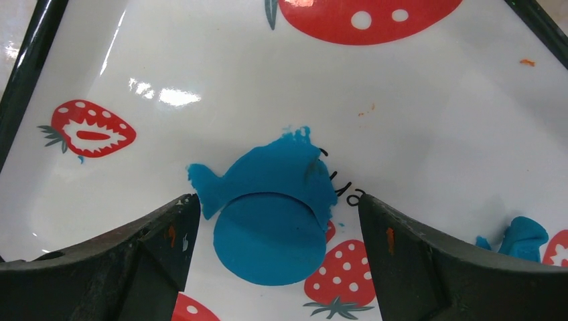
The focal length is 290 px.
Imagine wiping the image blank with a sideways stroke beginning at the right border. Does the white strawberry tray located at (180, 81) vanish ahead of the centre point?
no

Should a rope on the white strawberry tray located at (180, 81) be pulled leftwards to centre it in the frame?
no

